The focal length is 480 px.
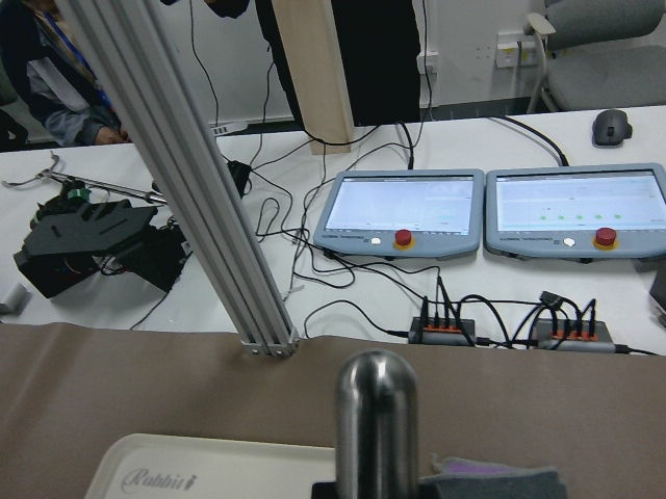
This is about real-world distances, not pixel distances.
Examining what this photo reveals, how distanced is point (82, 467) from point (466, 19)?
2.247 metres

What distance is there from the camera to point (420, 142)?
109.3 cm

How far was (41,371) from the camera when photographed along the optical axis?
2.241 feet

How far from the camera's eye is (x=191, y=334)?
26.67 inches

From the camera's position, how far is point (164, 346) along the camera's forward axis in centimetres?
67.3

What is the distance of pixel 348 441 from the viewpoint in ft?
0.363

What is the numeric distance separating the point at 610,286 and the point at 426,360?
1.142 ft

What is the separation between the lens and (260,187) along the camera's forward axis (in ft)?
3.586

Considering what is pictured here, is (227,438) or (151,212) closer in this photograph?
(227,438)

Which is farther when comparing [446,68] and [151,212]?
[446,68]

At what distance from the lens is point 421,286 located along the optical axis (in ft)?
2.606

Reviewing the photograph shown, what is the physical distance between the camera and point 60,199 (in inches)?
41.14

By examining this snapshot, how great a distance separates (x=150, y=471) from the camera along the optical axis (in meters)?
0.544

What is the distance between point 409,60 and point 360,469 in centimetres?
155.9

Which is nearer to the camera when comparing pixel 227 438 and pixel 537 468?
pixel 537 468

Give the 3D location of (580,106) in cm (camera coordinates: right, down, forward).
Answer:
(85.2, -49.1, 166.6)

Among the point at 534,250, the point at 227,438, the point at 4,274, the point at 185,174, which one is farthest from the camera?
the point at 4,274

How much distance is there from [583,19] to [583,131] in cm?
109.3

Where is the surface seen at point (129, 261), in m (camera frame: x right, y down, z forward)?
(-0.353, 0.023, 0.831)

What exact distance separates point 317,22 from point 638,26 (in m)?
1.528

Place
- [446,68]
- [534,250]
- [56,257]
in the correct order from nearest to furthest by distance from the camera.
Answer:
1. [534,250]
2. [56,257]
3. [446,68]

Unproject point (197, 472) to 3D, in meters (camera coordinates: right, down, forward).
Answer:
(-0.152, 0.249, 0.533)

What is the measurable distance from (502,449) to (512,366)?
0.100 metres
